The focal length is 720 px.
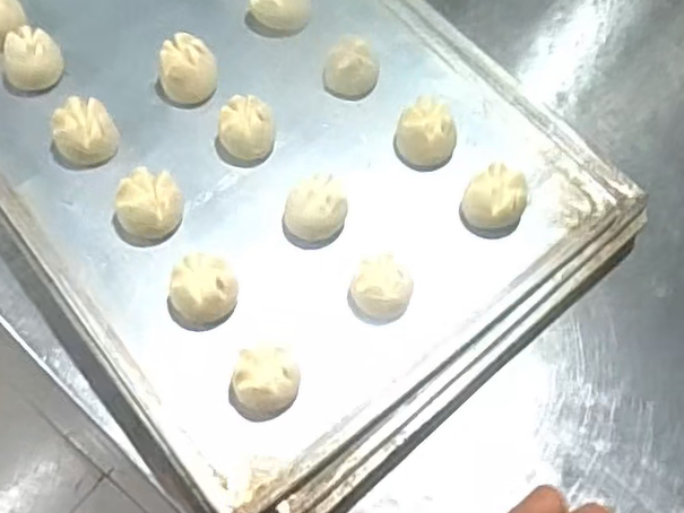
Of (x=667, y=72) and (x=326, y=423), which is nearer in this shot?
(x=326, y=423)

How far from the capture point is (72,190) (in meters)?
0.48

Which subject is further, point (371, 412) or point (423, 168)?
point (423, 168)

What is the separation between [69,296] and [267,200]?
0.14 metres

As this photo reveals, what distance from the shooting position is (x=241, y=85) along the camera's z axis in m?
0.53

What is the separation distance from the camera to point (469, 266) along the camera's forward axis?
48.0 cm

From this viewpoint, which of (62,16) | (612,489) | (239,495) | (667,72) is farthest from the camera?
(667,72)

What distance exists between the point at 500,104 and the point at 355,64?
0.11m

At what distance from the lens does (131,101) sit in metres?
0.52

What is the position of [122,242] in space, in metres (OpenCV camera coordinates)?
(-0.145, -0.009, 0.471)

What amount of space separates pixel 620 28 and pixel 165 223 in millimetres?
411

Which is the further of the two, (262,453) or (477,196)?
(477,196)

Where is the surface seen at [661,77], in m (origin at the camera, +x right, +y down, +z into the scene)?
(0.259, -0.145, 0.593)

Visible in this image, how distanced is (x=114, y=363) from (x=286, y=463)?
122mm

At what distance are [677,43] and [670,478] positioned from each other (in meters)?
0.35

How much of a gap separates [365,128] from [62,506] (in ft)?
3.08

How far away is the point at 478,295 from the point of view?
468 millimetres

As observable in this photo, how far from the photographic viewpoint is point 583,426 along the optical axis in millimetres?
477

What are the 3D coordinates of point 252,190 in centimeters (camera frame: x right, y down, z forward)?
(-6.2, -4.6, 49.6)

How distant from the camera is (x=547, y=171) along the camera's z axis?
19.91 inches

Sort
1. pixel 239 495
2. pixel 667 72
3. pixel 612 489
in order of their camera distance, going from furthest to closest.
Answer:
1. pixel 667 72
2. pixel 612 489
3. pixel 239 495

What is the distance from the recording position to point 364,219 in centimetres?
49.3

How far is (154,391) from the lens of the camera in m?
0.43
